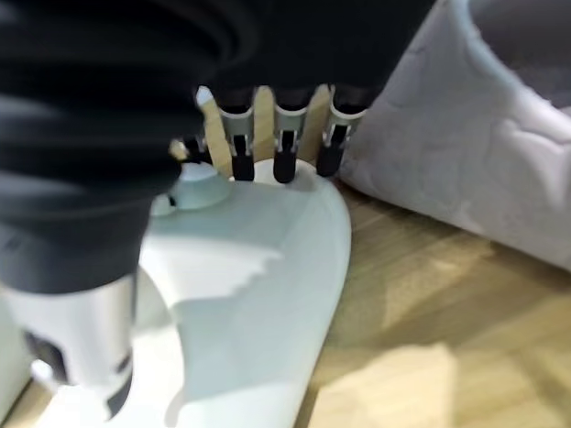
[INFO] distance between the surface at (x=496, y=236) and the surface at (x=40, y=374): 15.4 centimeters
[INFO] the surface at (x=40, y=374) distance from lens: 6.3 centimeters
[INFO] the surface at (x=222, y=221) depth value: 14.2 centimeters
